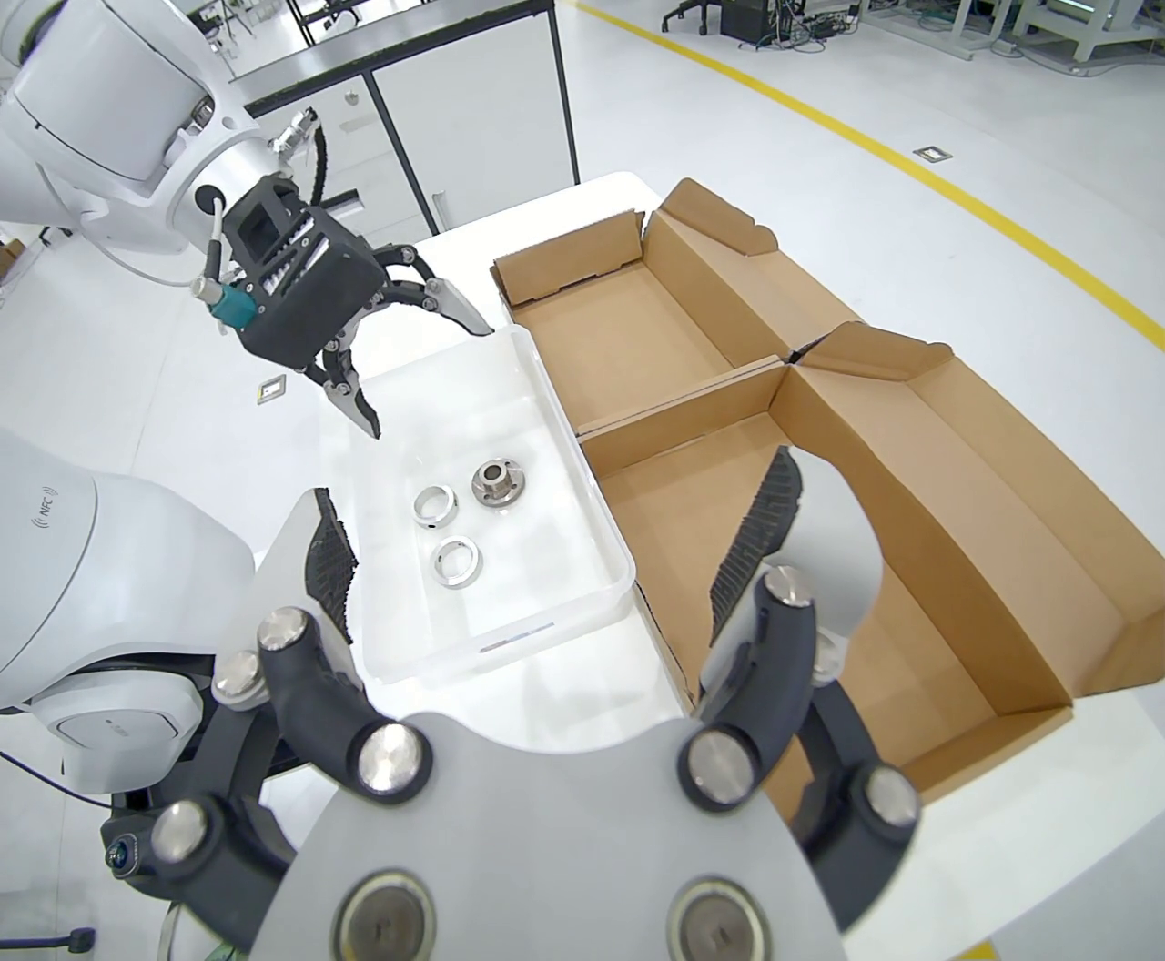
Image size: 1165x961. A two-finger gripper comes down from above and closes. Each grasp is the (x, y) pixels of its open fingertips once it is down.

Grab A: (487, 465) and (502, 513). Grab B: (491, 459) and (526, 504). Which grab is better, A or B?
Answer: B

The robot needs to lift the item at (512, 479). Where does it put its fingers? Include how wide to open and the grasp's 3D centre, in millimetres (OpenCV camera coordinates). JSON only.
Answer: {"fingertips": [[468, 506], [531, 465]], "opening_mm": 77, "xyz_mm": [-66, 23, 459]}

